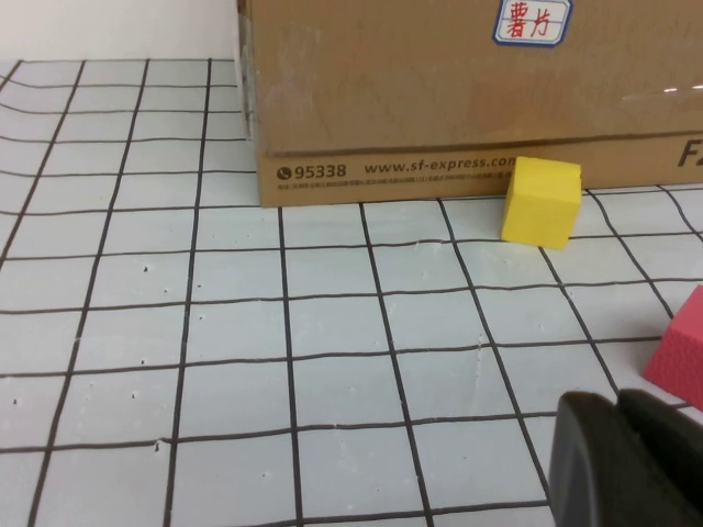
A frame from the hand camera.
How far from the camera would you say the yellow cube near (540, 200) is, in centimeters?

35.4 centimeters

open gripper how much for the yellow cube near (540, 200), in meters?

0.038 meters

